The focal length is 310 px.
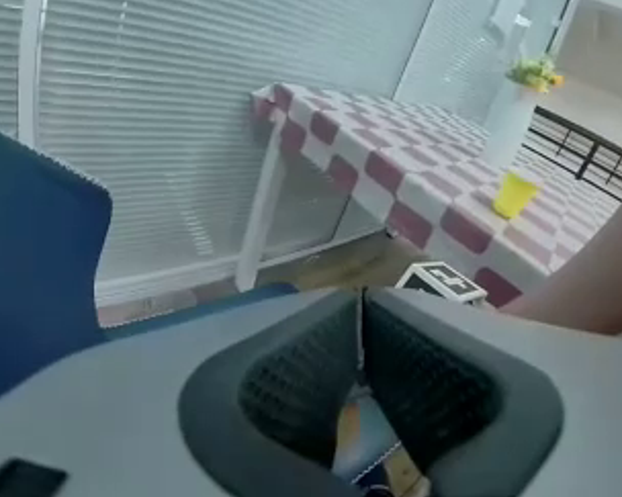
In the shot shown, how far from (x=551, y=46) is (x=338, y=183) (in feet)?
9.257

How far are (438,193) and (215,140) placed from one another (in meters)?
0.594

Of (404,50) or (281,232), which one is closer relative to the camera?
(404,50)

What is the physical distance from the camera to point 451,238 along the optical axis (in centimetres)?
47.2

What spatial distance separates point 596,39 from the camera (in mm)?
2601

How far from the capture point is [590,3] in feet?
4.758

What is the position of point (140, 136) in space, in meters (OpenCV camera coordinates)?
(-0.409, -0.235, 0.660)

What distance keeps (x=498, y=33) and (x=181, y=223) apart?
1.754 meters

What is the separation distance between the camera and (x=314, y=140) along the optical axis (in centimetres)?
65.4

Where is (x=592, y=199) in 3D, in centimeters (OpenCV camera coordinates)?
(97.5, -9.5, 82.1)

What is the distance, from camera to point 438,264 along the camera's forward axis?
32.7cm

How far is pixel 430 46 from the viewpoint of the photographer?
3.136 ft

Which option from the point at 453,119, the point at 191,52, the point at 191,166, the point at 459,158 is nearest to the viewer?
the point at 191,52

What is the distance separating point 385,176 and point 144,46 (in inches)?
22.11

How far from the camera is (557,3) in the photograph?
1418mm

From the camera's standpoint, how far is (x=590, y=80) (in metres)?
2.952

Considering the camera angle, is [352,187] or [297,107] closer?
[352,187]

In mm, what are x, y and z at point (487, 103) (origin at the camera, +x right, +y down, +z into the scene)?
(1141, -877, 1608)

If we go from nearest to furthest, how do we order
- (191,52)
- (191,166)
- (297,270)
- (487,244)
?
1. (487,244)
2. (191,52)
3. (191,166)
4. (297,270)

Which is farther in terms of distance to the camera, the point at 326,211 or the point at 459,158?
the point at 326,211

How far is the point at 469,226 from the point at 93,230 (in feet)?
1.667

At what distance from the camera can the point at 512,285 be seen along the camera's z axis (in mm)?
417

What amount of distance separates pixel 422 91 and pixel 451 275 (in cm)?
111.5
